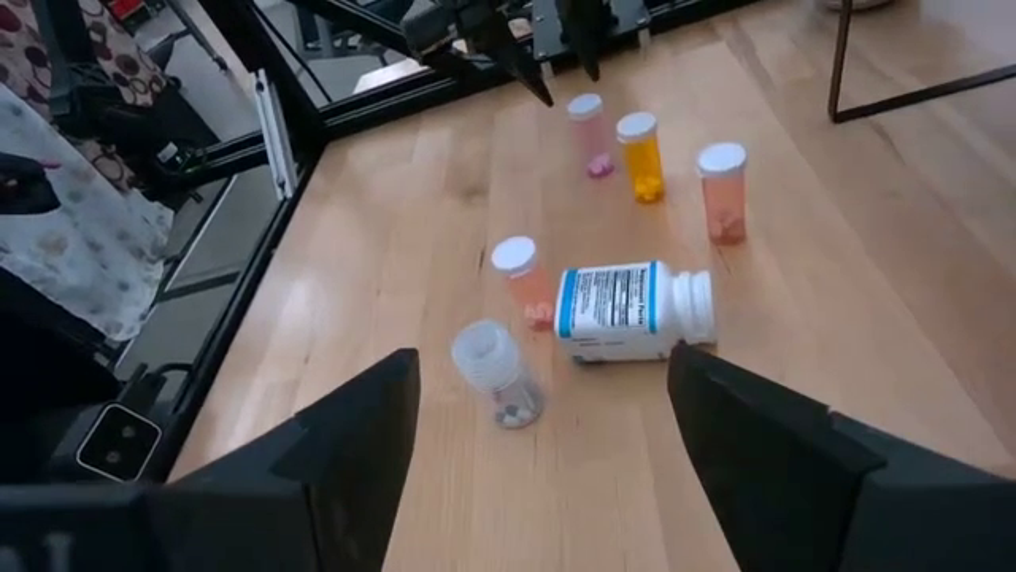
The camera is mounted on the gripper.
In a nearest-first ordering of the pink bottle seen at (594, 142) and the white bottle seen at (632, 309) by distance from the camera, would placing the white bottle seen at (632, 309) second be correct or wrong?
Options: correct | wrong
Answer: wrong
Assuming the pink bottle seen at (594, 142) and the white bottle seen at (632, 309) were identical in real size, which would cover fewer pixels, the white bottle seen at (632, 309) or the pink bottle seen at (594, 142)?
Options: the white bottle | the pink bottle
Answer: the pink bottle
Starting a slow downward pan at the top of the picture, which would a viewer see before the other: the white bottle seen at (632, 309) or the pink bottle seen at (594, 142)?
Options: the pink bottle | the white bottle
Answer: the pink bottle
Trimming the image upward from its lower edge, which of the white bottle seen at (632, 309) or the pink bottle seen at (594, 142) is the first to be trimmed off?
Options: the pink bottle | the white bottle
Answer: the white bottle
